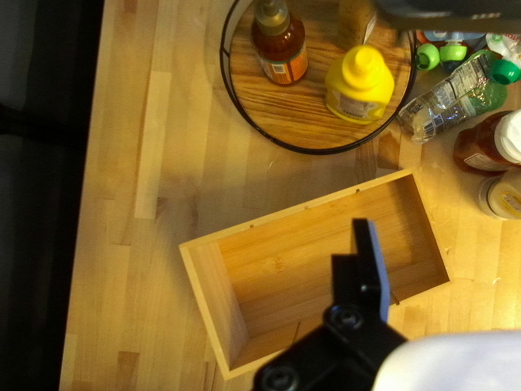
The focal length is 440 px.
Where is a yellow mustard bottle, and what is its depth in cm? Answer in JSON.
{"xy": [360, 83], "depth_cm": 41.4}
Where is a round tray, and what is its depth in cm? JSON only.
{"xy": [285, 110], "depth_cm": 55.2}
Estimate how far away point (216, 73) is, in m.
0.58
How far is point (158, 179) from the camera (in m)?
0.58
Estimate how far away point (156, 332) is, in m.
0.57
